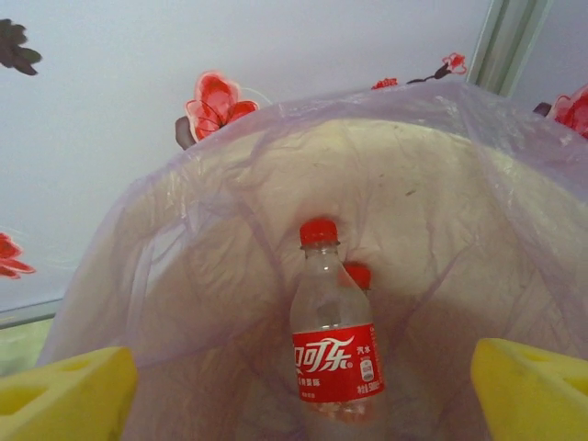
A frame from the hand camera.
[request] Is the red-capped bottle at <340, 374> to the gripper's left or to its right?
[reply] I'd say right.
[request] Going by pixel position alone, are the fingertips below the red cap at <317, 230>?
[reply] Yes.
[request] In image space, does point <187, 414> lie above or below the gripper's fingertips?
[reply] In the image, point <187, 414> is below the gripper's fingertips.
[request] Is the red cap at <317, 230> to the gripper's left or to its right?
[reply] I'd say right.
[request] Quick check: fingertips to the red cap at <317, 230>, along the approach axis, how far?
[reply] About 172 mm along the axis.
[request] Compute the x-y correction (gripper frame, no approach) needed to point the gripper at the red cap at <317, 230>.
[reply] The alignment correction needed for the red cap at <317, 230> in the gripper's own frame is 14 mm right and 47 mm down.
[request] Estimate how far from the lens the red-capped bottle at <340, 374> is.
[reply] I'd say 218 mm.
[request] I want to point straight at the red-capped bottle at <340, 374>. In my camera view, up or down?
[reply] Shift down, then it points at the red-capped bottle at <340, 374>.
